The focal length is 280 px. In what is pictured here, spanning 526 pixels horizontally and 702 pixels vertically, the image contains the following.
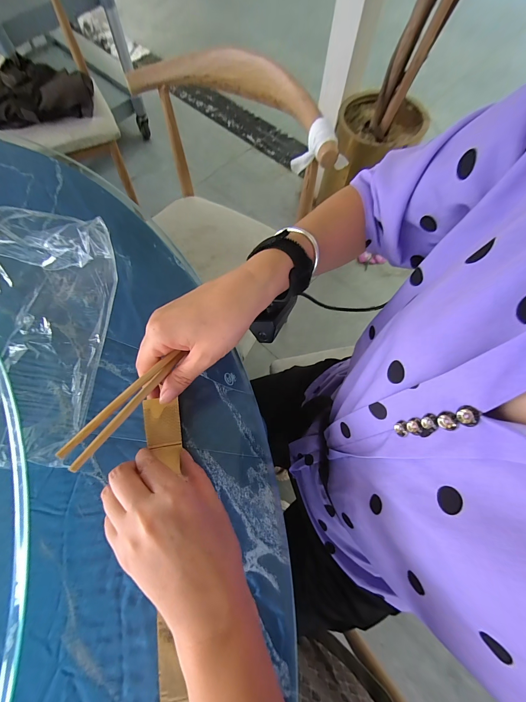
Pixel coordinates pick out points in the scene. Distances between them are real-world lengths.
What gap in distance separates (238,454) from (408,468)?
0.147 m

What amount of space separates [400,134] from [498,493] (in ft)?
4.075

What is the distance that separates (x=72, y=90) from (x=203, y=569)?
1.378 metres

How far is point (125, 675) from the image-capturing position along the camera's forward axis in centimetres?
19.5

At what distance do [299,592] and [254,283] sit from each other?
17.94 inches

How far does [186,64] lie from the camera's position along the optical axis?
62.6cm

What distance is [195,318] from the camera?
8.68 inches

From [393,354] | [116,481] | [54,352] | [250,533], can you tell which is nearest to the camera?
[116,481]

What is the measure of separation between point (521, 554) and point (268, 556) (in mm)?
177

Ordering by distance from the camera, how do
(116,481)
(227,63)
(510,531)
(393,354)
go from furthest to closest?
1. (227,63)
2. (393,354)
3. (116,481)
4. (510,531)

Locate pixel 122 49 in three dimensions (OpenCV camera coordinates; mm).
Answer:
(-624, -1294, 1331)

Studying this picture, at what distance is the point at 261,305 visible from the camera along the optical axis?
24.0cm

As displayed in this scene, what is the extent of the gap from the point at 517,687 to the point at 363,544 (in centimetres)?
13.4

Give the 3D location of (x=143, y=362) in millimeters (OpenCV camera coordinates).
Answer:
(-104, 12, 235)

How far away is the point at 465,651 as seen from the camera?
17.8 centimetres

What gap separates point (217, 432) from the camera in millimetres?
284

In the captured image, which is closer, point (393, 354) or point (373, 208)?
point (393, 354)

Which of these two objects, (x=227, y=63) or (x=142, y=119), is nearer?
(x=227, y=63)

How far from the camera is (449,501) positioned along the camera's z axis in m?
0.180

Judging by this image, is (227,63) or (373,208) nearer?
(373,208)

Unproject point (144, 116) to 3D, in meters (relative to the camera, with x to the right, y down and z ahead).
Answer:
(-0.610, -1.153, 1.503)

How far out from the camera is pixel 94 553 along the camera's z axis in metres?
0.230

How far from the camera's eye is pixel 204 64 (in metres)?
0.624
